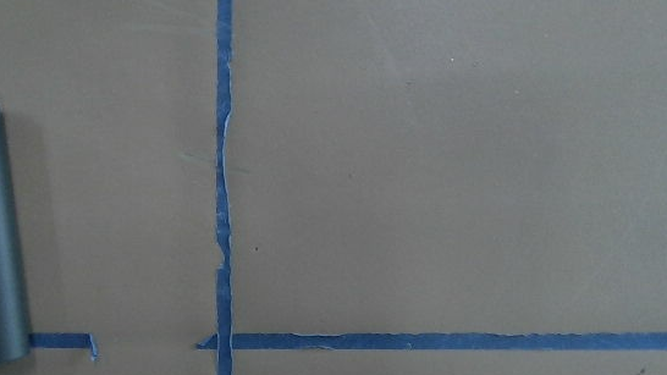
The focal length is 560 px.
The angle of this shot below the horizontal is 82 deg.
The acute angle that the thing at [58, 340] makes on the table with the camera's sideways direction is 8 deg.
